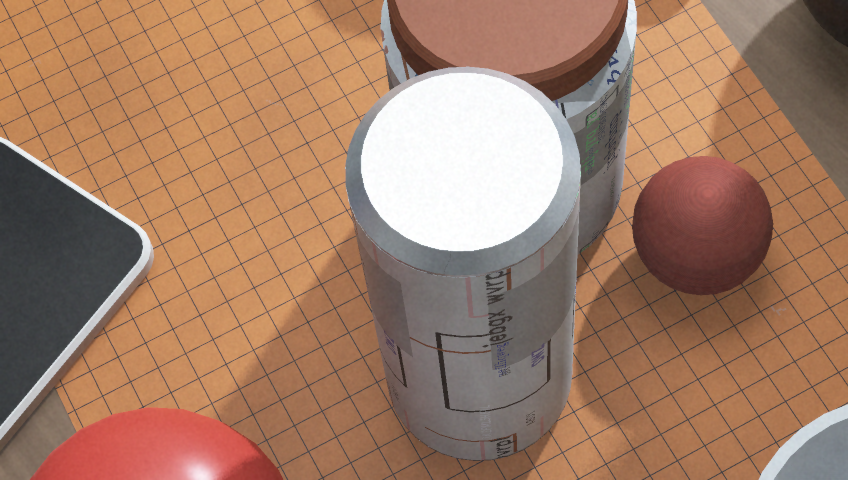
The ball at (702, 225): less than 100 centimeters from camera?
A) Yes
B) No
A
I wonder if the can at (469, 256) is further away from the camera than the spot at pixel (639, 134).
A) No
B) Yes
A
Give the 3D distance separating the can at (469, 256) and the ball at (702, 225).
A) 4.0 centimeters
B) 8.5 centimeters
C) 12.5 centimeters
D) 5.8 centimeters
C
Camera-to-spot at pixel (608, 26) range?
A) 26.1 centimeters
B) 76.7 centimeters
C) 44.8 centimeters
D) 131.3 centimeters
C
Can you estimate how far the spot at pixel (608, 26) is from the spot at pixel (686, 274)?
A) 6.1 centimeters
B) 9.3 centimeters
C) 21.4 centimeters
D) 14.1 centimeters
B
